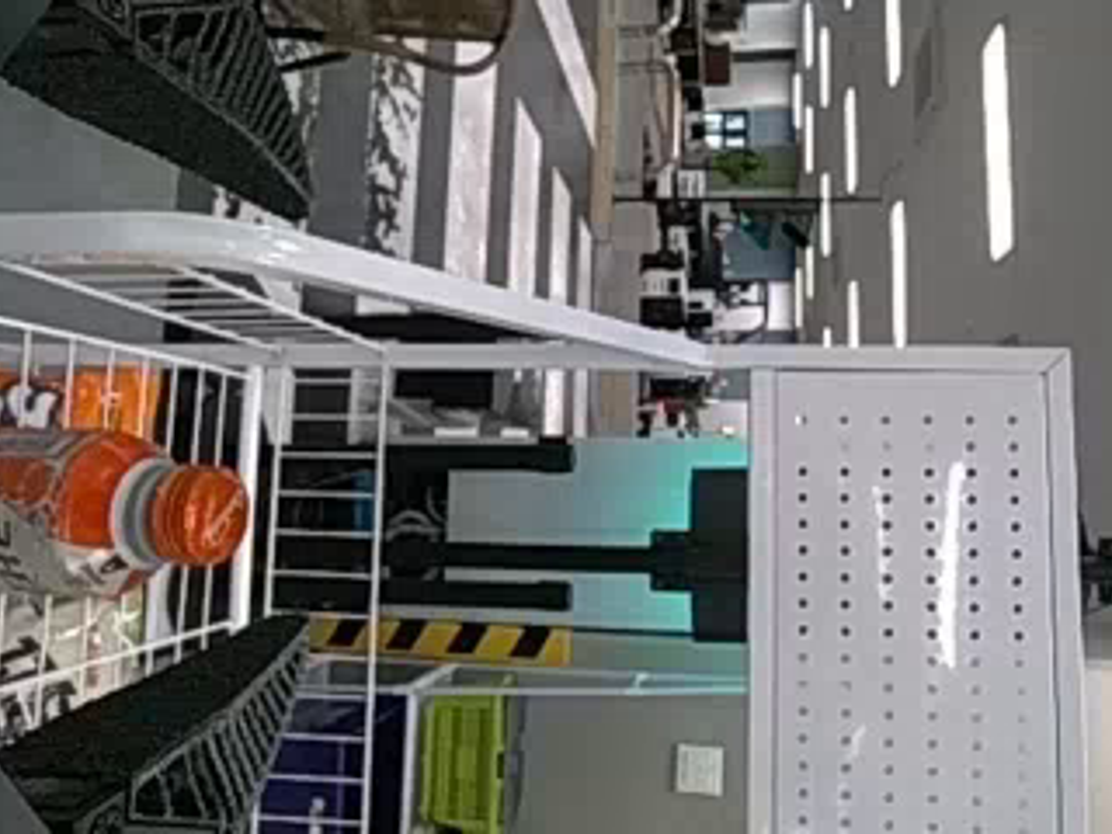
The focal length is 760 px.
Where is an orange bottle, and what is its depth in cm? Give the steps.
Location: (105, 512)
Endpoints: (116, 432), (116, 595)
Size in pixels = 595 - 432 = 163 px
Actual size: about 6.2 cm
Distance = focal length * actual size / size in pixels = 760 * 6.2 / 163 = 28.9 cm
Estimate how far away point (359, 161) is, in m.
2.513
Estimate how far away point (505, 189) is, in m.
4.238
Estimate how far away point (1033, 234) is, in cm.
364.1
